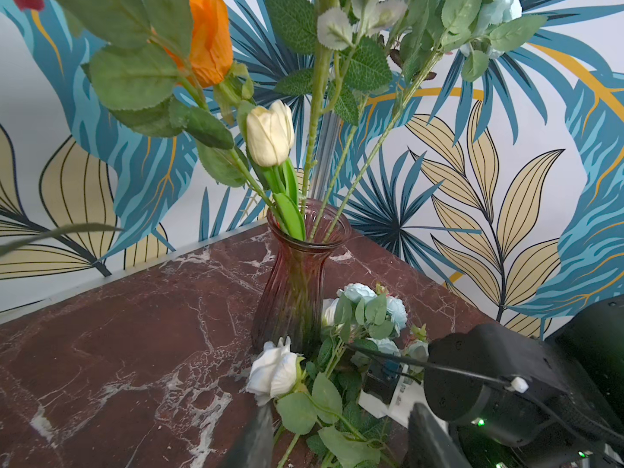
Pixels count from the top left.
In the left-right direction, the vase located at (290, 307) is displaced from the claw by 6.4 cm to the left.
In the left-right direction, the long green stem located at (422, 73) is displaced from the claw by 9.5 cm to the right.
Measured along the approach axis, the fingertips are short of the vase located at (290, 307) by 23.9 cm.
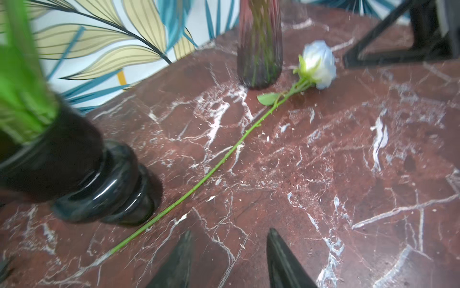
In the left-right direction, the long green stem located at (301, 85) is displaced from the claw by 15.3 cm to the right.
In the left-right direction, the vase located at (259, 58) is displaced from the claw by 6.0 cm to the right.
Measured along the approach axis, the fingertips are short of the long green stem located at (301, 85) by 29.7 cm.
